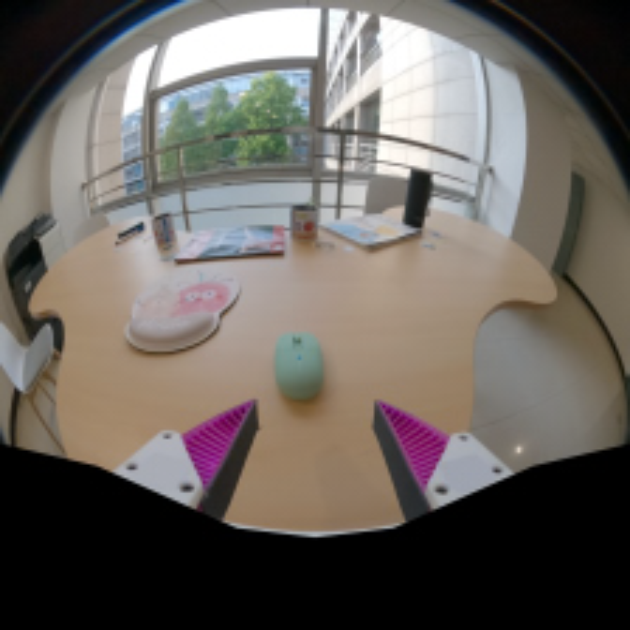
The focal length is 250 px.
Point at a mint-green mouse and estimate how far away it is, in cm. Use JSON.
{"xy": [299, 355], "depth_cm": 28.5}
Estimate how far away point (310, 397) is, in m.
0.28
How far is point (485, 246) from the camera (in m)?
0.74
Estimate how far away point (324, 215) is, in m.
1.93
